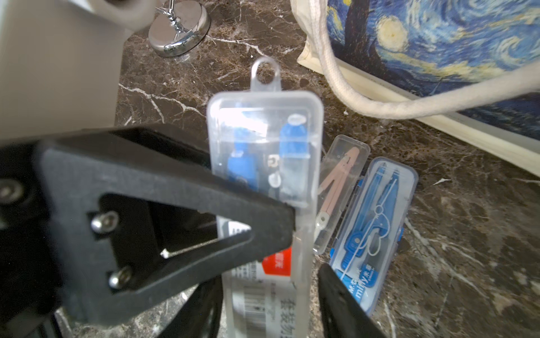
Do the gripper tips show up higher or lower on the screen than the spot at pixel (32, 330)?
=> higher
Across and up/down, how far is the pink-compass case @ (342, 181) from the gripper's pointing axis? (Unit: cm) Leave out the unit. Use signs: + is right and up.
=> 8.8, -2.9
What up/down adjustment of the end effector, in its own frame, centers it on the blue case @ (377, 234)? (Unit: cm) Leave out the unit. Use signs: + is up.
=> -5.9
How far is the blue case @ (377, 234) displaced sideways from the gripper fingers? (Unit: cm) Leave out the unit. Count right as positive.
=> 11.3
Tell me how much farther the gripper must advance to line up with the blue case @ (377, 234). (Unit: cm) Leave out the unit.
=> 8.7
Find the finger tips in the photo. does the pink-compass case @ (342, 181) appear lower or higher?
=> higher
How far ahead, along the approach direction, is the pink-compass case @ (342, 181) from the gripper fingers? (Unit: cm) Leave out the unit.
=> 13.8
